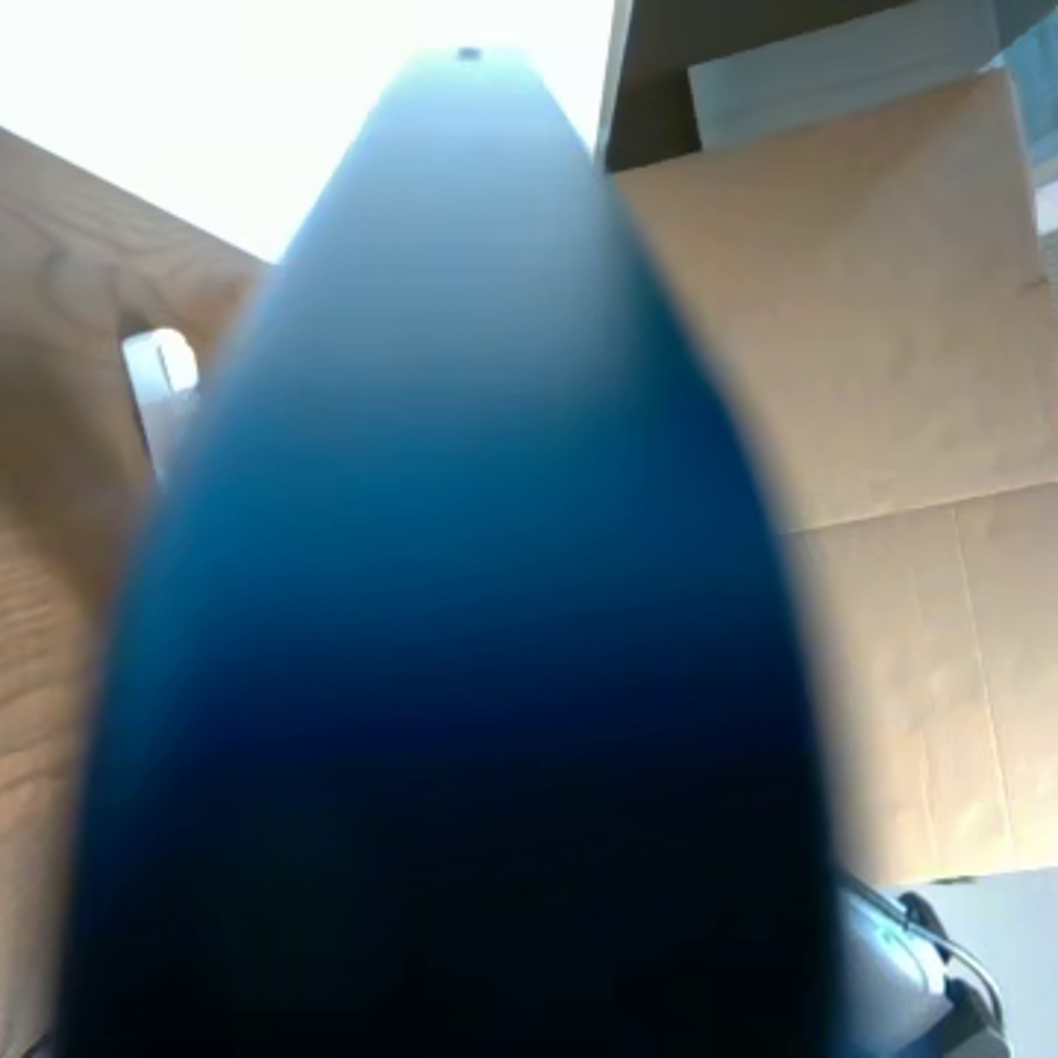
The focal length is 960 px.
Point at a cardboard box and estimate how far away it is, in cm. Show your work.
Position in the image: (841, 236)
Edges: (812, 128), (1016, 867)
Size in the image = √((1016 − 812)² + (867 − 128)²) = 767 px
True size ≈ 79.3 cm
Depth = focal length × true size / size in the image = 960 × 79.3 / 767 = 99.3 cm
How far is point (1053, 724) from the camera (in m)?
0.97
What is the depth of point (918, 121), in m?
0.92
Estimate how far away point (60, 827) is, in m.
0.46
